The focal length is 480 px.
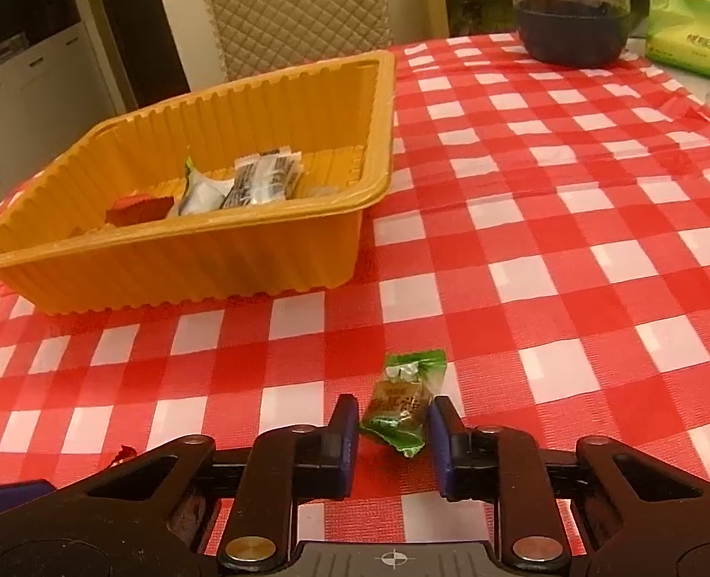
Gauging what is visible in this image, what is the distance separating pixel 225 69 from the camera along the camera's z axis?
1094 millimetres

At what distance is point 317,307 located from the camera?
0.241 m

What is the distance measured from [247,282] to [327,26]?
3.339 feet

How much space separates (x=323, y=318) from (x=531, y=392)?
10.4 cm

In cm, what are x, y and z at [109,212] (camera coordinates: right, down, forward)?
(-17.5, -5.3, 31.4)

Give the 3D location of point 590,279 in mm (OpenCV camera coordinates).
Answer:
(113, -5, 216)

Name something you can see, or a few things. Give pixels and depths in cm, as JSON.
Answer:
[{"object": "orange ribbed tray", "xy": [199, 250], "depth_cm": 22.1}, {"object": "small green-wrapped candy", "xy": [403, 401], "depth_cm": 13.8}, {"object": "quilted chair", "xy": [297, 2], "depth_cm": 101.5}, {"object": "green tissue pack", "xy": [699, 31], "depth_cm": 37.5}]

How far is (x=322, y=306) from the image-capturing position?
241mm

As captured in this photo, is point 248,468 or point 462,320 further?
point 462,320

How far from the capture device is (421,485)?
0.162 metres

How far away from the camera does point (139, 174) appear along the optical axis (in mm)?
396

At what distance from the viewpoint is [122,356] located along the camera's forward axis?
24.5 cm

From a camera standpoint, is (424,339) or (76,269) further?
(76,269)

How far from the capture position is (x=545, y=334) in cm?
19.9

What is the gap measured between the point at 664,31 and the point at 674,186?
30.3cm

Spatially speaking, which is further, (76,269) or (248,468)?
(76,269)

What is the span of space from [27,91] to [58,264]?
260.6 cm

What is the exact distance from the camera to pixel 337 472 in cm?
9.0
